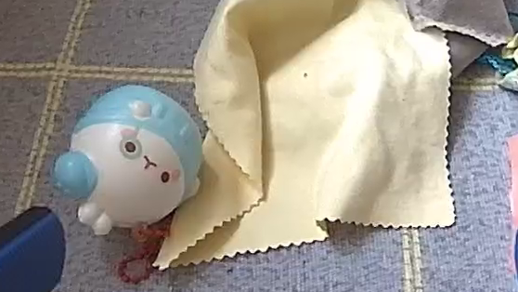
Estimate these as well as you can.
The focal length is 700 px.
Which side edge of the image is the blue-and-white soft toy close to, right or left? Left.
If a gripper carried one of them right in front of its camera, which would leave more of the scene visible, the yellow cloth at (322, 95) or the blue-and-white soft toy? The blue-and-white soft toy.
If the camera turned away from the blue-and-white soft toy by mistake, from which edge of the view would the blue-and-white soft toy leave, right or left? Left.
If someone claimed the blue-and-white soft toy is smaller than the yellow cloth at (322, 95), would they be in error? No.
